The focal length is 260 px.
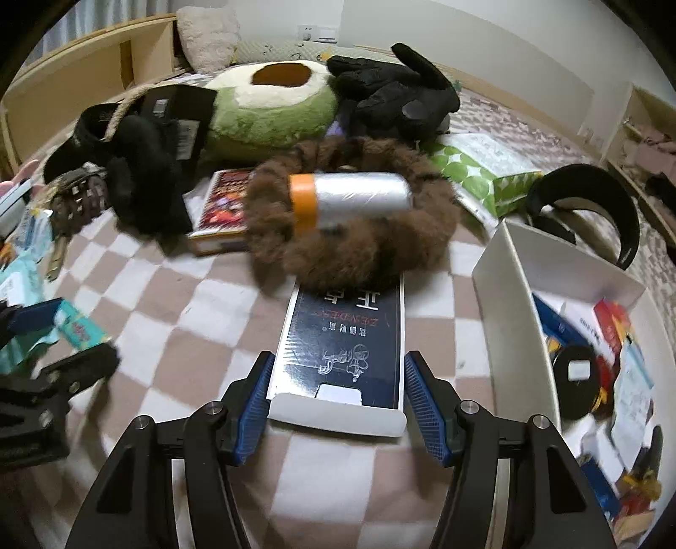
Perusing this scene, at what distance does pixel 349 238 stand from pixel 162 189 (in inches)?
5.24

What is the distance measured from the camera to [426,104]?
0.19m

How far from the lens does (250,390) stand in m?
0.09

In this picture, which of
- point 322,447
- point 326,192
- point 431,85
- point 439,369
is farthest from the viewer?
point 431,85

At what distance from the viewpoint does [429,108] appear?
0.19 meters

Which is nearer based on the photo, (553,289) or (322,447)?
(322,447)

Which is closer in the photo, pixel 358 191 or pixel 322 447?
pixel 322 447

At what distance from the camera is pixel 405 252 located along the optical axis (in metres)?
0.12

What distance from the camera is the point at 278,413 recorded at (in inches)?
3.64

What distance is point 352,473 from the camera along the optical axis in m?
0.09

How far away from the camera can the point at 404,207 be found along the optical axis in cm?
16.0

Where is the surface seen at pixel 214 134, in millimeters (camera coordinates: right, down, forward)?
(-106, -132, 173)

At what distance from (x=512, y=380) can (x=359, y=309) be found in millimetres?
86

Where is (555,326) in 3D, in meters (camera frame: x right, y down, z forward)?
(0.152, 0.025, 0.138)

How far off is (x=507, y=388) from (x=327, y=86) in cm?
27.3

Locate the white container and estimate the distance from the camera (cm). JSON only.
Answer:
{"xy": [564, 293], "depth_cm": 16.6}

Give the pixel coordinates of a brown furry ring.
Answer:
[351,237]

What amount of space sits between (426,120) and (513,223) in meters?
0.12

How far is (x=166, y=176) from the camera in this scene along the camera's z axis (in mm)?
133

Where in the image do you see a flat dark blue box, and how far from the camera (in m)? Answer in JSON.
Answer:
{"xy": [342, 342], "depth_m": 0.110}
